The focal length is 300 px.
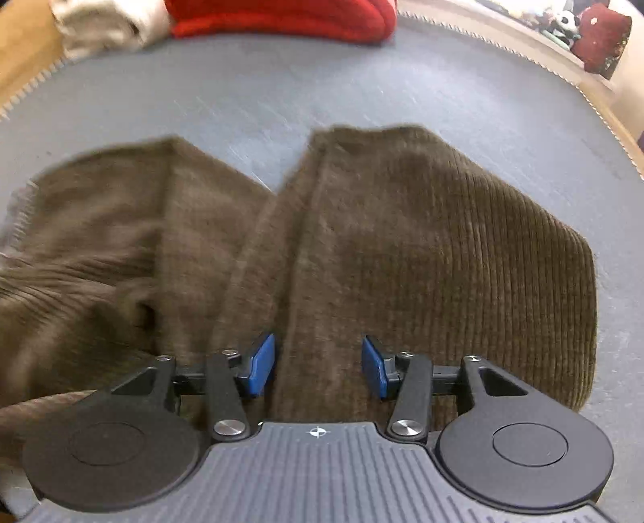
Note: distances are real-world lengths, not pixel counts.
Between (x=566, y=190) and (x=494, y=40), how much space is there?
0.86 metres

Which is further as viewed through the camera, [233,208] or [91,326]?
[233,208]

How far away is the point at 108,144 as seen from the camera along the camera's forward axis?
1.115 ft

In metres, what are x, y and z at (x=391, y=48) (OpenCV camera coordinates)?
(0.165, -0.524, 0.563)

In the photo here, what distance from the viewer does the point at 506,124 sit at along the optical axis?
1.401ft

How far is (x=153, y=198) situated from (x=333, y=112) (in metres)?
0.26

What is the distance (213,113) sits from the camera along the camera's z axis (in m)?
0.37

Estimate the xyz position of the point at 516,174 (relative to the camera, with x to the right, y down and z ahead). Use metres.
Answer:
(0.277, -0.134, 0.350)

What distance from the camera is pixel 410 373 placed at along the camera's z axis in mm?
80

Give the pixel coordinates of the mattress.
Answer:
[281, 93]

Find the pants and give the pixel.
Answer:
(402, 250)

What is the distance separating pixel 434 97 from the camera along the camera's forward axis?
1.444 feet

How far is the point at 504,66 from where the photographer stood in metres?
0.62

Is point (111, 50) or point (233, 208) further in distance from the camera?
point (111, 50)

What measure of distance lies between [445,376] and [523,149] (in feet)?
1.59

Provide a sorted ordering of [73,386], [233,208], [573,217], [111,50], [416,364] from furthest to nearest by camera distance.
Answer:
[111,50], [573,217], [233,208], [73,386], [416,364]

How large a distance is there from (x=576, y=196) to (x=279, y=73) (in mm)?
548

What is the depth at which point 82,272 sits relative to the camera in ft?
0.67

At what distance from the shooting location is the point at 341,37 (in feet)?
1.76
